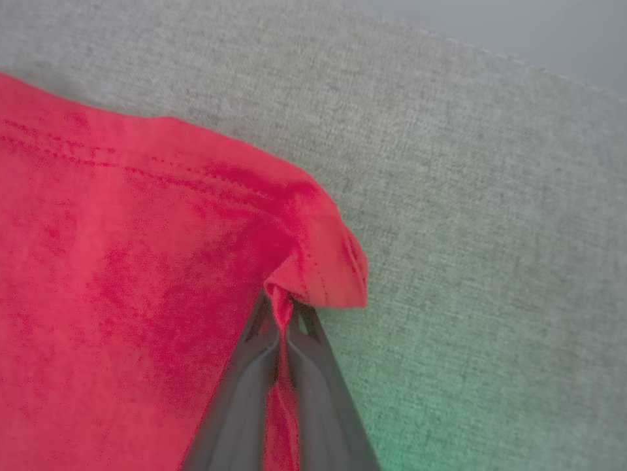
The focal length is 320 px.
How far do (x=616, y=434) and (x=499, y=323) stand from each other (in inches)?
2.26

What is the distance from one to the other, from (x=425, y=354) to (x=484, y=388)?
0.024 m

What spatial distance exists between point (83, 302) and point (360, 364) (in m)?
0.103

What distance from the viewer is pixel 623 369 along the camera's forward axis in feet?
0.402

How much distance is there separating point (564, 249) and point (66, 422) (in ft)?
0.630

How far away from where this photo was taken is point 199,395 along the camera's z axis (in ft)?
0.348

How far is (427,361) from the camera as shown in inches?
4.62

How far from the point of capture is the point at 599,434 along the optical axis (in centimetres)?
12.0

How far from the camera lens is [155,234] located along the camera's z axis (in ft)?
0.383

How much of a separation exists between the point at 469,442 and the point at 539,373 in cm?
3.6

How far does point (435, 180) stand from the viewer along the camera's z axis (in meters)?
0.128

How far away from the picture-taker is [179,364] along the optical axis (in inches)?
4.30

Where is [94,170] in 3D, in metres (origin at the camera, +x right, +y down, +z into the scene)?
(-0.088, -0.026, 0.120)

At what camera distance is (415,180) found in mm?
126

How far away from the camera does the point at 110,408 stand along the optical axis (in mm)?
105

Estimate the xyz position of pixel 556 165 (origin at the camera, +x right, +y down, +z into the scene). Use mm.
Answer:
(94, -27, 134)

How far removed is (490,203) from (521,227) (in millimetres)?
14

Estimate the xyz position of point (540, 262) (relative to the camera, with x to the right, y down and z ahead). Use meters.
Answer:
(0.084, 0.010, 0.128)
